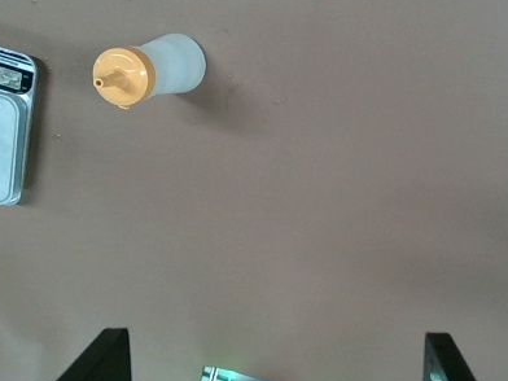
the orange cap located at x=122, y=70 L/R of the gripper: Left.
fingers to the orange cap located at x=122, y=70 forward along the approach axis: 30 centimeters.
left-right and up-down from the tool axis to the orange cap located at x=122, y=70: Left 16 centimeters; up 11 centimeters.
